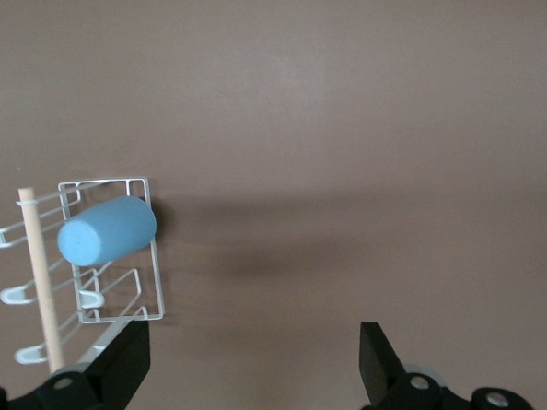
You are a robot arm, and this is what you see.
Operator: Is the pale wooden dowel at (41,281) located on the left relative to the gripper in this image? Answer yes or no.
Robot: yes
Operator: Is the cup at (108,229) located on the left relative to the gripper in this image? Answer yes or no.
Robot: yes
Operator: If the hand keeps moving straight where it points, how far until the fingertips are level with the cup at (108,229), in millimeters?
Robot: Around 258 mm forward.
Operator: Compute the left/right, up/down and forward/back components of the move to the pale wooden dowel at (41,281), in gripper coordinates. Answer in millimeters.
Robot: It's 234 mm left, 46 mm down and 196 mm forward in the gripper's frame.
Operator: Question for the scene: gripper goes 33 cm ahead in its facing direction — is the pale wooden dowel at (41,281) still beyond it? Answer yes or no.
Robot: no
